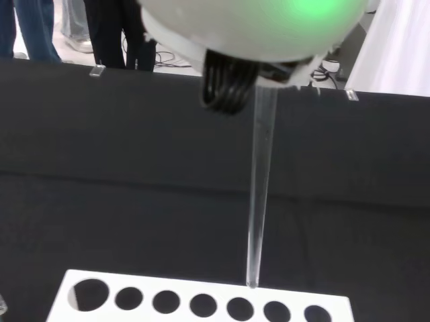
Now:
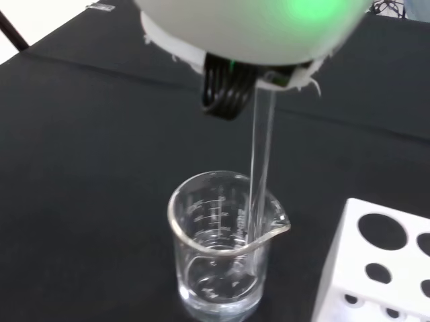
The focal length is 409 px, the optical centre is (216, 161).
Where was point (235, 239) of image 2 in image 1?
out of view
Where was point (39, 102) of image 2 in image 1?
out of view
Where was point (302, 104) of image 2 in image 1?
[80, 170]
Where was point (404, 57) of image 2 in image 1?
[178, 113]
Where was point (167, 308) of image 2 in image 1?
out of view
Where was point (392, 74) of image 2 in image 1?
[165, 130]
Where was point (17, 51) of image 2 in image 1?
out of view
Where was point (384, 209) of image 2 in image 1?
[95, 274]
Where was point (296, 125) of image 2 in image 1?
[72, 191]
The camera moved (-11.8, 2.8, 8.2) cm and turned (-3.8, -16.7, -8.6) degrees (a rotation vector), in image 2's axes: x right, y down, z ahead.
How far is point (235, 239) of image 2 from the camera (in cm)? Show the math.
Match in image 1: out of view, so can't triangulate
Estimated depth ≈ 31.8 cm
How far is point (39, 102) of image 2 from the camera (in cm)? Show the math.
Match in image 1: out of view, so can't triangulate
Estimated depth ≈ 49.4 cm
